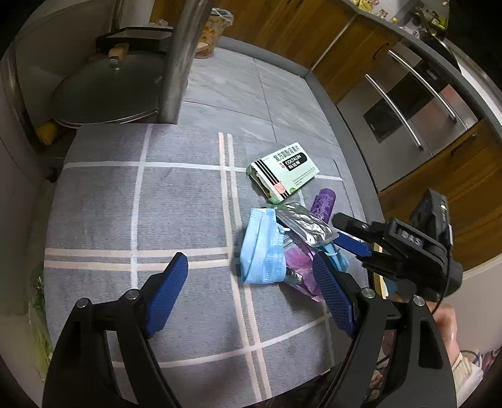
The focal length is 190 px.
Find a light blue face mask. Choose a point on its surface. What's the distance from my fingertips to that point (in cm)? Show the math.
Where the fingertips would meet: at (248, 256), depth ≈ 13.1 cm
Light blue face mask: at (262, 251), depth ≈ 20.2 cm
Forward = object depth − fingertip depth = 20.2 − 13.1 = 7.1 cm
Right of the fingertips ≈ 1.5 cm
Down from the fingertips ≈ 1.4 cm
Straight-line distance = √(forward² + right² + down²) = √(7.1² + 1.5² + 1.4²) = 7.4 cm
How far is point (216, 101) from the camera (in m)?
0.69
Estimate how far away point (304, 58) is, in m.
1.06
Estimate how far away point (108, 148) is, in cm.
20.7
